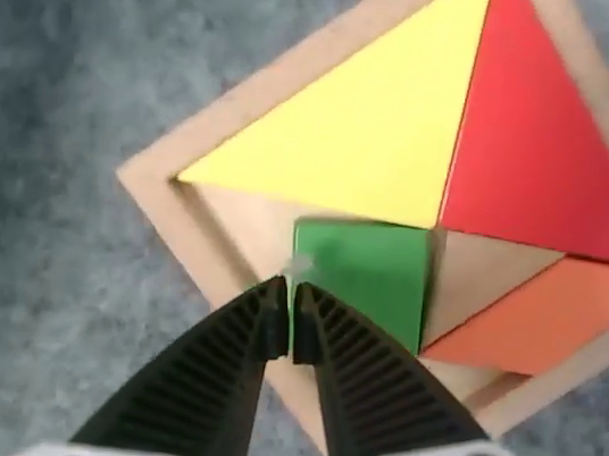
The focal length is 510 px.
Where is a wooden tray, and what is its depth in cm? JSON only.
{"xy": [230, 237], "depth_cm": 14.5}
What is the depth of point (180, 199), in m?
0.137
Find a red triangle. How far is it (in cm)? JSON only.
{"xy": [537, 180], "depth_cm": 13.9}
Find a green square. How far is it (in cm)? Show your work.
Pixel: (370, 264)
Opposite edges: (301, 277), (424, 291)
Span in pixels = √((424 - 301)² + (291 - 277)²) = 124 px
Physical span ≈ 3.4 cm
Distance from the camera = focal length × physical span / span in pixels = 510 × 3.4 / 124 = 14.0 cm
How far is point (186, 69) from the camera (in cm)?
14.2
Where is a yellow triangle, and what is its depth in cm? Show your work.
Pixel: (360, 145)
Opposite edges: (335, 68), (436, 217)
Span in pixels = √((436 - 335)² + (217 - 68)²) = 180 px
Physical span ≈ 4.8 cm
Distance from the camera = focal length × physical span / span in pixels = 510 × 4.8 / 180 = 13.6 cm
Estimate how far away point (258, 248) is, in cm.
14.7
